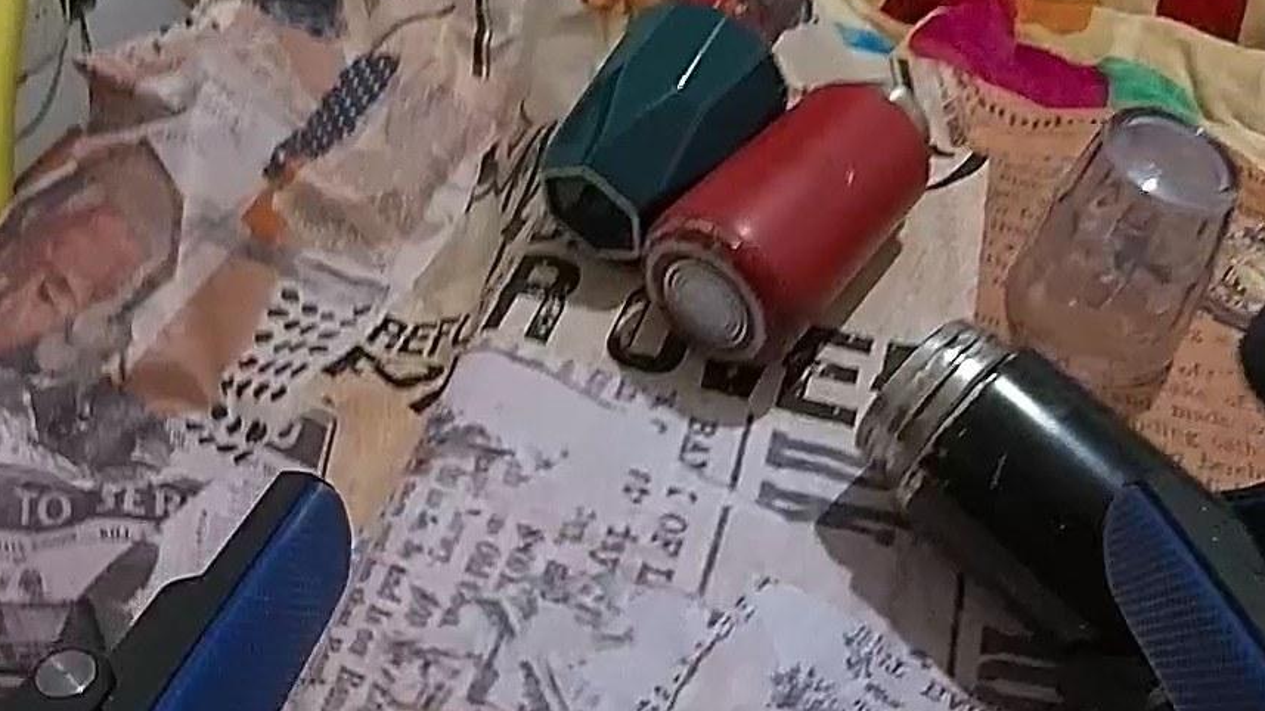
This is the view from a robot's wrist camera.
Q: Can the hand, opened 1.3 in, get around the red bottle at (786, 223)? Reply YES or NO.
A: NO.
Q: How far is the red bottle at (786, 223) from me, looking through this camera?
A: I'd estimate 28.2 cm.
